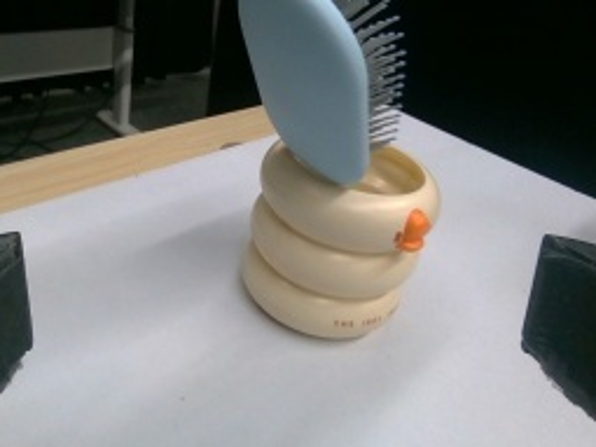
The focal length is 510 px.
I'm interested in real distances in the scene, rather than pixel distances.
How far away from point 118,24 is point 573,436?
5.787 ft

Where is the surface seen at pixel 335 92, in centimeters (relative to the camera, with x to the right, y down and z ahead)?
(1.4, -5.1, 20.1)

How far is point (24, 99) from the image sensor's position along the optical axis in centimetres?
187.9

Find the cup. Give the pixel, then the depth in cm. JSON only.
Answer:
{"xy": [340, 246], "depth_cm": 26.8}

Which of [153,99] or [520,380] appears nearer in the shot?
[520,380]

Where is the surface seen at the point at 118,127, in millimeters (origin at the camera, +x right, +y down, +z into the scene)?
(-676, -361, 1827)

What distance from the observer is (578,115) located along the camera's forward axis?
2.863 feet

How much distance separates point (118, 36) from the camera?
167.1cm

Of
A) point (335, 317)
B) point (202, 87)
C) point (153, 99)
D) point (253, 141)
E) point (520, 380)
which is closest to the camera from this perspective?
point (335, 317)

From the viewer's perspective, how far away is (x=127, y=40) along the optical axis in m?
1.683

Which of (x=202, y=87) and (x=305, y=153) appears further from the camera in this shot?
(x=202, y=87)

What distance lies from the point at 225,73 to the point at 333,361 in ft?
4.836

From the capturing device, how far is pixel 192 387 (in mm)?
257

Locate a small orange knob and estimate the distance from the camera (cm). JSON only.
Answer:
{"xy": [412, 228], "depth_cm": 26.5}

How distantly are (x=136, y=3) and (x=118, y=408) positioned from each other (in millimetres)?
2073

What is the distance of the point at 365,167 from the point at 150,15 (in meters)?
2.106

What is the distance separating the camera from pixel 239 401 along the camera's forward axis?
25.8cm

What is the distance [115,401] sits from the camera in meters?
0.238

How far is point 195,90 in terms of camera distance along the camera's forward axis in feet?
7.761
